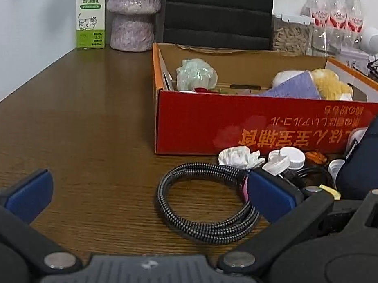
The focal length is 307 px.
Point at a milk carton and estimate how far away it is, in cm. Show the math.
Position in the image: (91, 5)
Edges: (76, 3), (105, 3)
Span in pixels = 105 - 76 = 29 px
Physical span ≈ 7.3 cm
Depth = focal length × physical span / span in pixels = 307 × 7.3 / 29 = 77.3 cm
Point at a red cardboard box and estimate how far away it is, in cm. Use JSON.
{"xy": [239, 121], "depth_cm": 30.1}
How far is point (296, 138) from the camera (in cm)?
31.1
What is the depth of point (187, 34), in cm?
71.7
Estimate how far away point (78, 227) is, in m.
0.219
